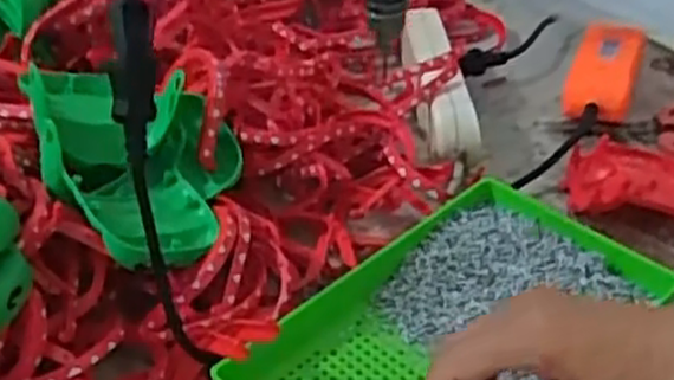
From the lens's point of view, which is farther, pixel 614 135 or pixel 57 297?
pixel 614 135

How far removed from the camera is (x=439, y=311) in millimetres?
547

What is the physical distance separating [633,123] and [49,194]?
0.42 m

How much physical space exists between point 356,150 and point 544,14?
0.810ft

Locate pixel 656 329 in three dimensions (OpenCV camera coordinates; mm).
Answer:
(136, 59, 396)

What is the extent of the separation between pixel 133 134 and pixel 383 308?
184 millimetres

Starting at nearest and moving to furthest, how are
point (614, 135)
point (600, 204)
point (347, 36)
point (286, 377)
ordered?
point (286, 377), point (600, 204), point (614, 135), point (347, 36)

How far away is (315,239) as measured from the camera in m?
0.61

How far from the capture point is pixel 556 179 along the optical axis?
656mm

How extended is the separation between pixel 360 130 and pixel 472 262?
0.14 meters

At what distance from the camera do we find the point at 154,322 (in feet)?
1.71

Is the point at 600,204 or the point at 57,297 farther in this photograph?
the point at 600,204

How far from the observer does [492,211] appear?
0.60 metres

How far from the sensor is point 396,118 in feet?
2.16

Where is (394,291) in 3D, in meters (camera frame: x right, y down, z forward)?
(0.034, 0.061, 0.559)

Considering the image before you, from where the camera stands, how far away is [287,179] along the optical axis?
627 millimetres

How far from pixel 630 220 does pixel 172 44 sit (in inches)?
13.38

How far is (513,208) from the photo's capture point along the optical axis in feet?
1.97

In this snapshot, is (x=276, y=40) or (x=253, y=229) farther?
(x=276, y=40)

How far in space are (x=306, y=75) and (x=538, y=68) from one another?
22.1 centimetres

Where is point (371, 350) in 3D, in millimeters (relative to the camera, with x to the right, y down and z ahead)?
(20, 92, 532)

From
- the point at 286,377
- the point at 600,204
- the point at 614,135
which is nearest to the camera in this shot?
the point at 286,377

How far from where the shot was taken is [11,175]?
53.3 cm
